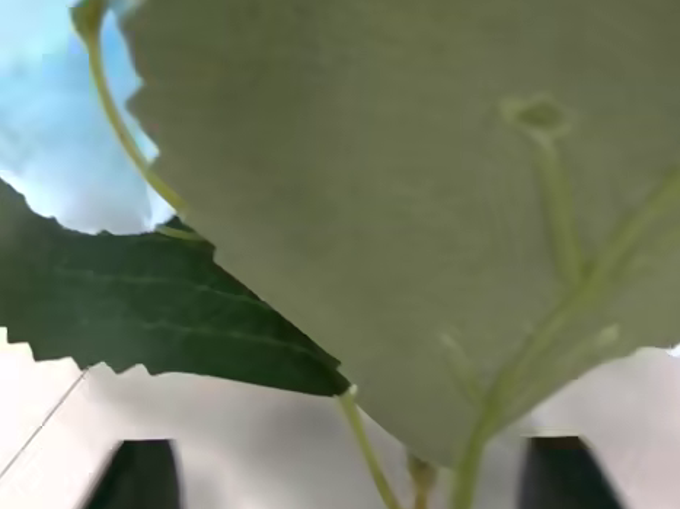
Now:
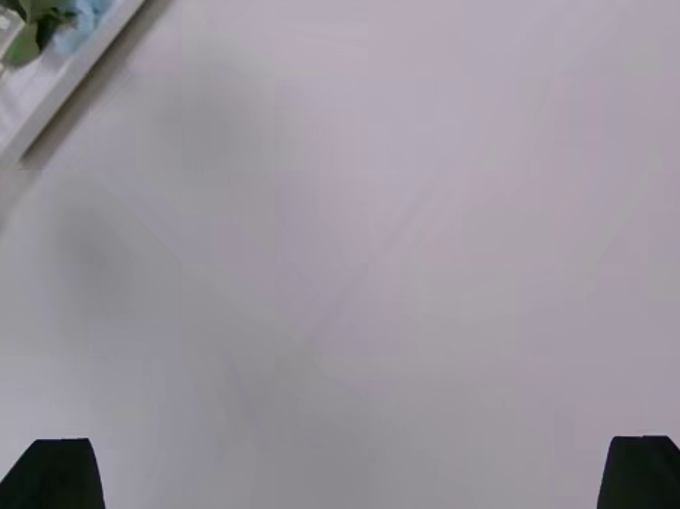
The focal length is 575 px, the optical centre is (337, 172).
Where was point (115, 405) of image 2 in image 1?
out of view
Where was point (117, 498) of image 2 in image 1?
out of view
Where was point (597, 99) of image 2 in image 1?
out of view
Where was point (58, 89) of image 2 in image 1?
out of view
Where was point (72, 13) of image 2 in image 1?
out of view
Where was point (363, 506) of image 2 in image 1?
out of view
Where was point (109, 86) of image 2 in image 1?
out of view
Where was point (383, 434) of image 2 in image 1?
out of view
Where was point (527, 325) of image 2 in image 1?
out of view
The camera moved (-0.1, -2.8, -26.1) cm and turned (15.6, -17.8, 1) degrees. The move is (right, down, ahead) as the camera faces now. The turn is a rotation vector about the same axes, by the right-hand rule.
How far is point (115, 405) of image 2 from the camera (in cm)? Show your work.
Same point in image 1: out of view, so can't triangulate
Depth by eye ≈ 44.4 cm
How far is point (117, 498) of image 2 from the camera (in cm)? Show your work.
Same point in image 1: out of view, so can't triangulate
Depth by eye ≈ 40.8 cm
